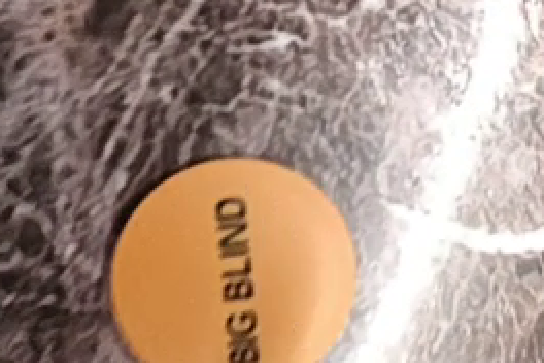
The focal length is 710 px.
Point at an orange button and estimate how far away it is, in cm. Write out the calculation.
Position in the image: (233, 269)
Edges: (112, 278), (355, 278)
Size in pixels = 355 - 112 = 243 px
Physical size: about 4.9 cm
Distance = focal length * physical size / size in pixels = 710 * 4.9 / 243 = 14.3 cm
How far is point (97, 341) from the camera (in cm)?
13.6
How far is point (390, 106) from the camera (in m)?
0.14
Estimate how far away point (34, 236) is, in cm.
13.5
